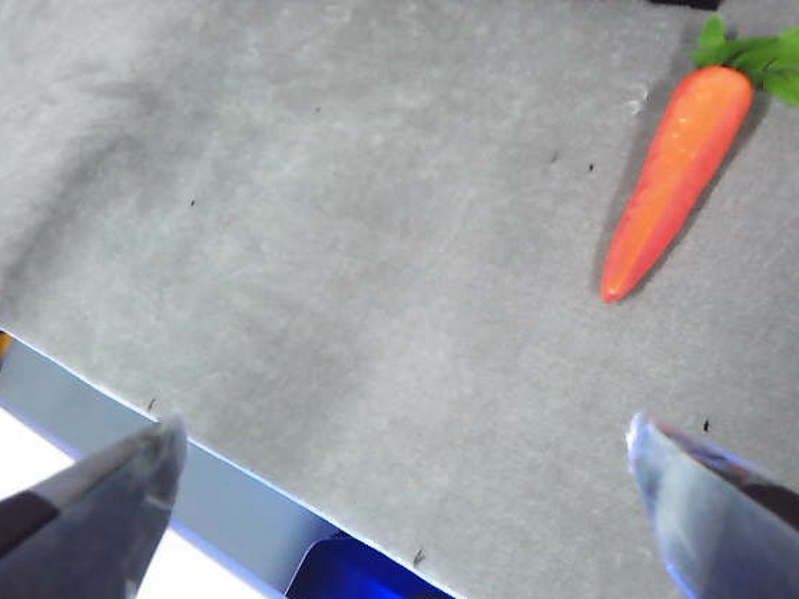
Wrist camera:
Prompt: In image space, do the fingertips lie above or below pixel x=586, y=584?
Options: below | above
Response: above

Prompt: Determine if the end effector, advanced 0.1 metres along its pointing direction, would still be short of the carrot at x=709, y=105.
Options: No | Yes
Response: Yes

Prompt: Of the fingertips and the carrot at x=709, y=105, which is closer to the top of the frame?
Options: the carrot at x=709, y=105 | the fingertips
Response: the carrot at x=709, y=105

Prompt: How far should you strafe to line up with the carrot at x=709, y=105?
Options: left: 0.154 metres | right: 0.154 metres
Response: right: 0.154 metres

